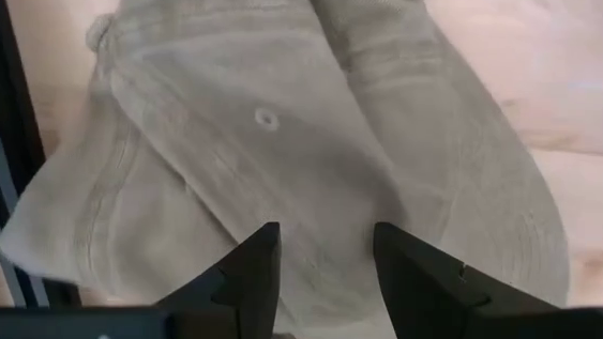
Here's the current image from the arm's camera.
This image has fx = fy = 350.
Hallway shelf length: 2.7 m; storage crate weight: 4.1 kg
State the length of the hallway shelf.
2.7 m
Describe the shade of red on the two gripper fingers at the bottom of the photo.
The gripper fingers are black, not red.
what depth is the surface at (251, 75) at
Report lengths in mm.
114 millimetres
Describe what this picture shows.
A gripper's two dark fingers reach toward a crumpled greyish-tan fabric item, which looks like a hat, lying on a pale wood-like surface.
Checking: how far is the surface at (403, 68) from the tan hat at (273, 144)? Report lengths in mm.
51 millimetres
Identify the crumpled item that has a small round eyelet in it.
It is a soft greyish-tan piece of stitched fabric that looks like a hat.
